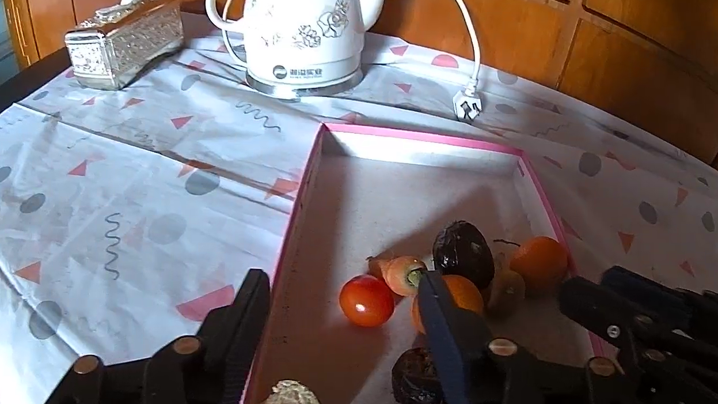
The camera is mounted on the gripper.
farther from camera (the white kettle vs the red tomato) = white kettle
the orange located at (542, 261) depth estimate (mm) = 192
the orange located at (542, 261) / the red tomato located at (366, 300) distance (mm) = 114
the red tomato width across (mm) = 28
